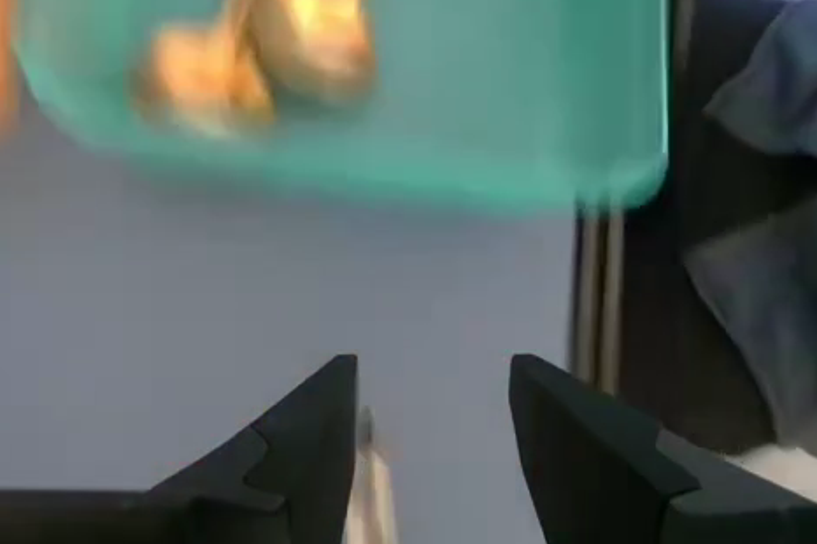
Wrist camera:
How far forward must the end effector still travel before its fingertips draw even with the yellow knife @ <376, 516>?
2.9 in
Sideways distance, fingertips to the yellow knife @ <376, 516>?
Left by 0.5 in
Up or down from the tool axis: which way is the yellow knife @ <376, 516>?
Down
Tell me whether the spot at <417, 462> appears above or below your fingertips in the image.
Below
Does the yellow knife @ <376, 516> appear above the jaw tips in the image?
No
